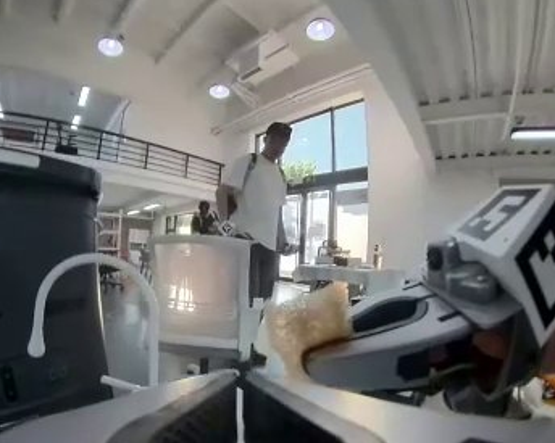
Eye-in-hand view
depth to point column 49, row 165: 35.2 centimeters
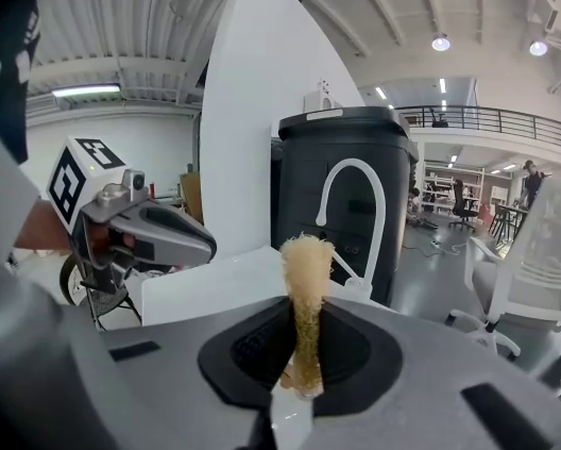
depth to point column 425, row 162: 386.3 centimeters
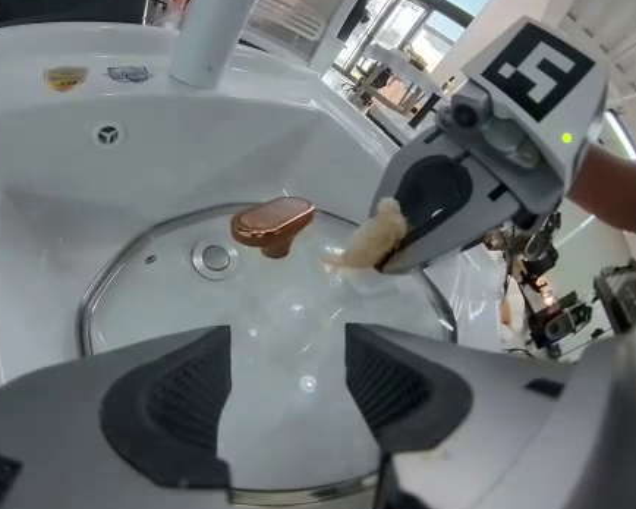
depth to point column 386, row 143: 32.6 centimeters
